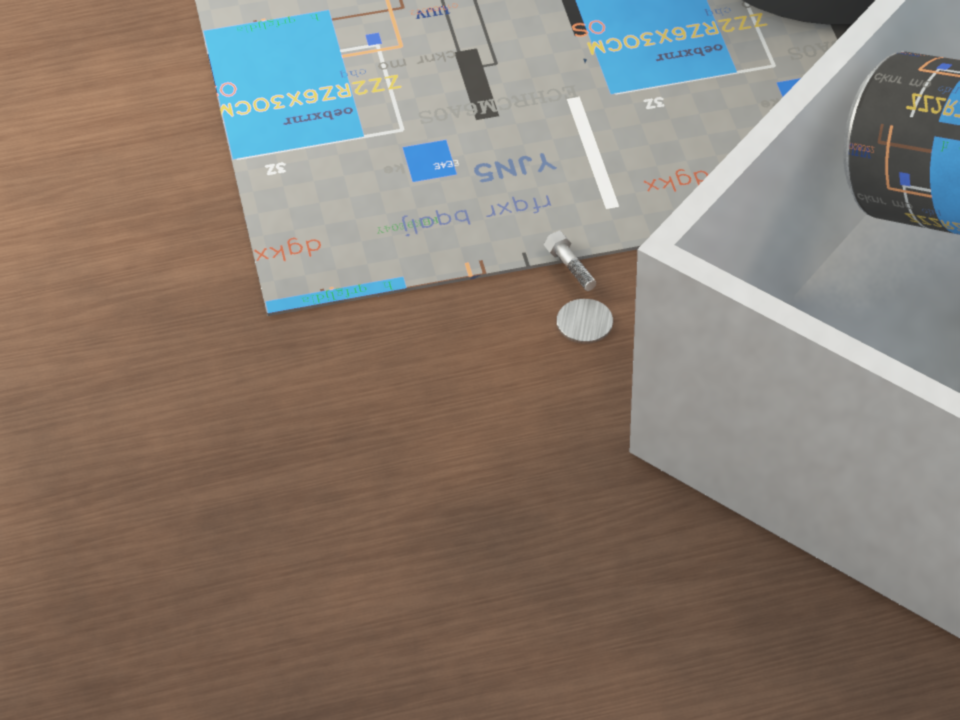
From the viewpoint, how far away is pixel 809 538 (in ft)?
3.234

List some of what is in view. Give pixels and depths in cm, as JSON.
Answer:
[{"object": "bolt", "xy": [569, 259], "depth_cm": 108.5}]

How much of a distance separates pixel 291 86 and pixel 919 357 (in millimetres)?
316

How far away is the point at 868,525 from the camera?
3.136 feet

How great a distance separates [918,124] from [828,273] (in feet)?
0.437

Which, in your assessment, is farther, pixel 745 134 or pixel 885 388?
pixel 745 134

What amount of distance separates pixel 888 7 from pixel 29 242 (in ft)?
1.249

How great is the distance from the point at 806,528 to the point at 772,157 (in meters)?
0.143

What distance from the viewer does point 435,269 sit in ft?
3.585

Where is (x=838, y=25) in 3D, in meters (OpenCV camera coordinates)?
(0.166, -0.155, 1.186)

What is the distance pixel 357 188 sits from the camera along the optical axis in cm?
112.5

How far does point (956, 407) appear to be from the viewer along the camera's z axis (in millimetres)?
884

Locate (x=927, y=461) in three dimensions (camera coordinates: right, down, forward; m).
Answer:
(0.159, 0.036, 0.908)

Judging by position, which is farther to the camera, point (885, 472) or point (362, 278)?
point (362, 278)

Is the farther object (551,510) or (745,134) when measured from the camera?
(745,134)

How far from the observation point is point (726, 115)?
45.26 inches

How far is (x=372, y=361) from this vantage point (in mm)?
1063

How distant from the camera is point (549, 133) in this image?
3.754ft
